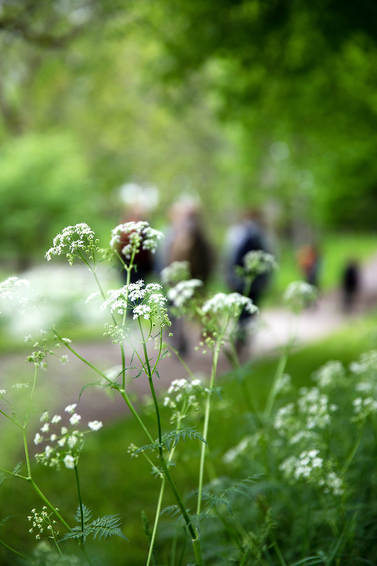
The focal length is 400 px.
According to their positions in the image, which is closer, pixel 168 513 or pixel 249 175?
pixel 168 513

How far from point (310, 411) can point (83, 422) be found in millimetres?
3273

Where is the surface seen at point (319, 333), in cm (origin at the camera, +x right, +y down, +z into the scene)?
(338, 131, 1041)

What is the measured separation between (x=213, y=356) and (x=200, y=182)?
86.8ft

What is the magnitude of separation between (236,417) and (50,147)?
1215cm

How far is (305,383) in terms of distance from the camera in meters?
5.21

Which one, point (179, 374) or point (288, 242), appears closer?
point (179, 374)

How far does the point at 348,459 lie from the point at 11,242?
11.8 meters

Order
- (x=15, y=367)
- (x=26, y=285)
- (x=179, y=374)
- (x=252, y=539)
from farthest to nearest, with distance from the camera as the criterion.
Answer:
1. (x=179, y=374)
2. (x=15, y=367)
3. (x=252, y=539)
4. (x=26, y=285)

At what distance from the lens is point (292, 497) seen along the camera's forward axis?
2389mm

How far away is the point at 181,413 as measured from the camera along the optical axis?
1.51 metres

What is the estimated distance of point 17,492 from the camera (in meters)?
2.76

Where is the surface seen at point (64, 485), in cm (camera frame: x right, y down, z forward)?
(-94, 153, 306)

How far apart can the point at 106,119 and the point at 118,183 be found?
314 cm

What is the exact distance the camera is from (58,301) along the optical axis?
5.19 m

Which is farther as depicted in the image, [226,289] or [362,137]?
[226,289]

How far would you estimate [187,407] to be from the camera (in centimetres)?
154

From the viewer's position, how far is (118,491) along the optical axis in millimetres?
3025

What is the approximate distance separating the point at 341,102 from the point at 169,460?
710 cm

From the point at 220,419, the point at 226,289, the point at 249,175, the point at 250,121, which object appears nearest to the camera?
the point at 220,419

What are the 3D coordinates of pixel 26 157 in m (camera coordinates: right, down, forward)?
(-5.05, -3.91, 12.57)

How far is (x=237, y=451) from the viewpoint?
2.49 metres

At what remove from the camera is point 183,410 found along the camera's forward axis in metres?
1.46
